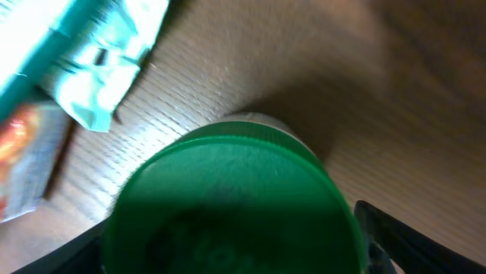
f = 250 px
[request] In the tool frame, what's the up-or-down component of the offset to the green-lidded round container at x=231, y=205 from the tool axis?
[reply] Up: 30 mm
[request] What is the distance between the camera and the green-lidded round container at x=231, y=205?
[reply] 61 mm
[request] Estimate how far the green-lidded round container at x=231, y=205 sits to the left or right of the gripper tips.
[reply] Left: 2 mm
